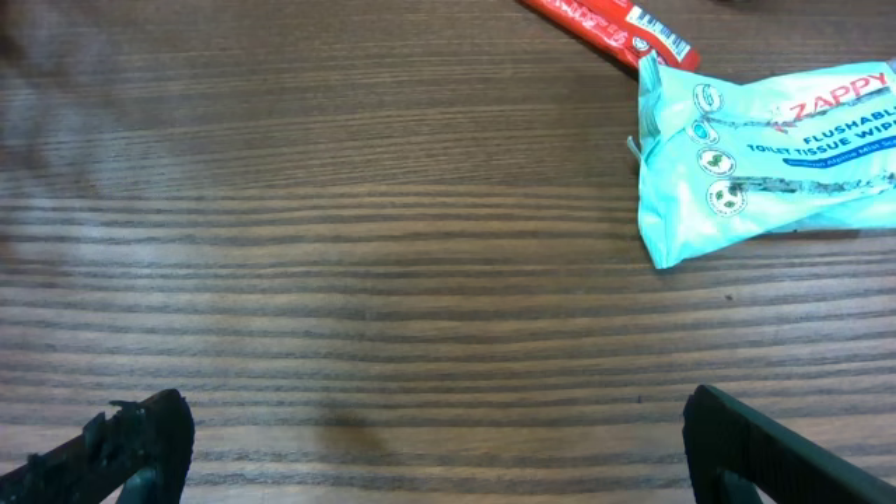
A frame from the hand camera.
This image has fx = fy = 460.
Next target the teal wipes packet: what gripper-frame move gets the fingertips there, in cm? Tell me briefly.
Answer: 12.5 centimetres right, 3.1 centimetres up and 10.3 centimetres forward, relative to the hand.
